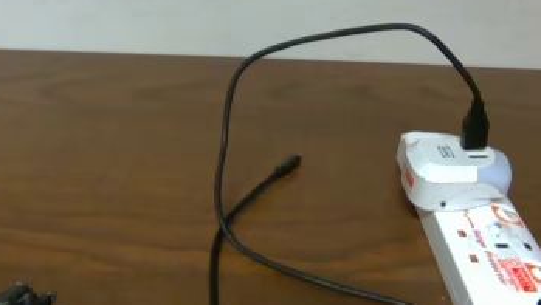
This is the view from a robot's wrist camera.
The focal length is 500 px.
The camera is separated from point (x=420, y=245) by 34.1 centimetres.
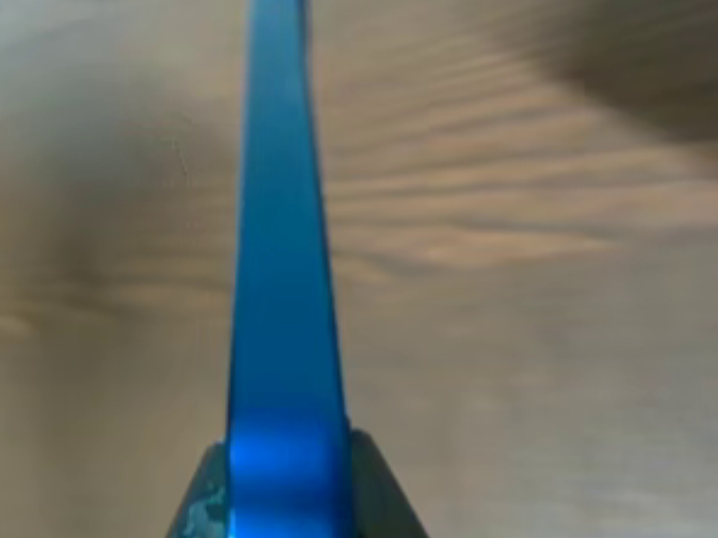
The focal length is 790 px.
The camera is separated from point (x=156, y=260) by 42.4 centimetres.
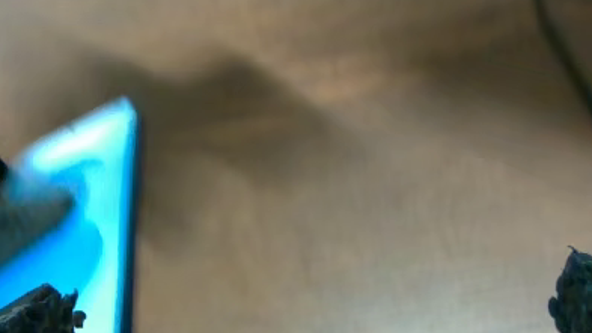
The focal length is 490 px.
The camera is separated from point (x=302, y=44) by 31.7 centimetres.
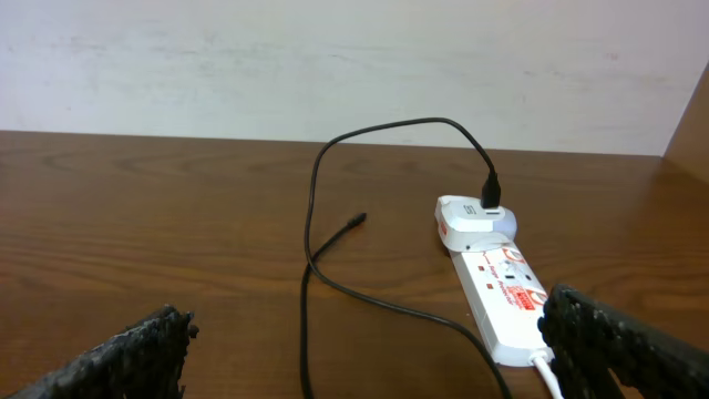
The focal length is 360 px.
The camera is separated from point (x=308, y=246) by 36.5 centimetres.
